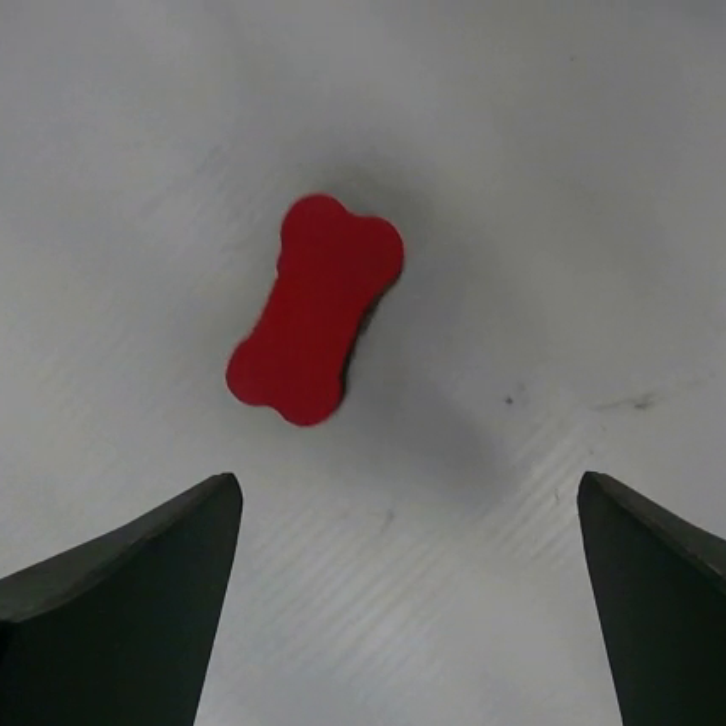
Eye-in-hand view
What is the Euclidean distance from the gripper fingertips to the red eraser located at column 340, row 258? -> ~10.1 centimeters
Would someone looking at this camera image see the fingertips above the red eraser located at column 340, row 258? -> no
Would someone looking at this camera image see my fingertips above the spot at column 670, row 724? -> yes
